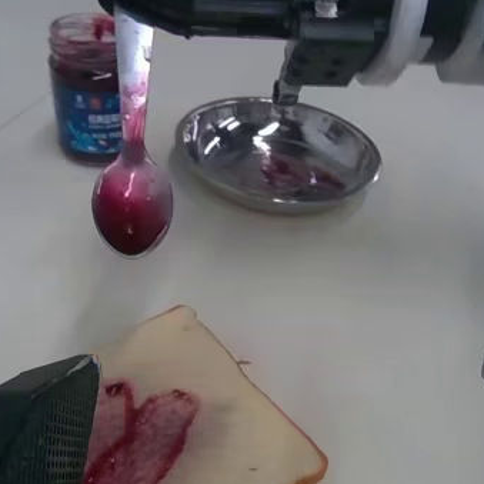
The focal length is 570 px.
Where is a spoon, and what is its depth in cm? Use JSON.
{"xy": [132, 192], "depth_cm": 20.2}
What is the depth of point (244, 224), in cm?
35.2
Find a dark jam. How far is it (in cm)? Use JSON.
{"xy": [82, 40], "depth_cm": 34.4}
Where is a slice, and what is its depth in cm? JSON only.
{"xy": [193, 456], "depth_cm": 22.1}
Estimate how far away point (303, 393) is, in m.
0.263
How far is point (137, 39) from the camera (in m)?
0.208
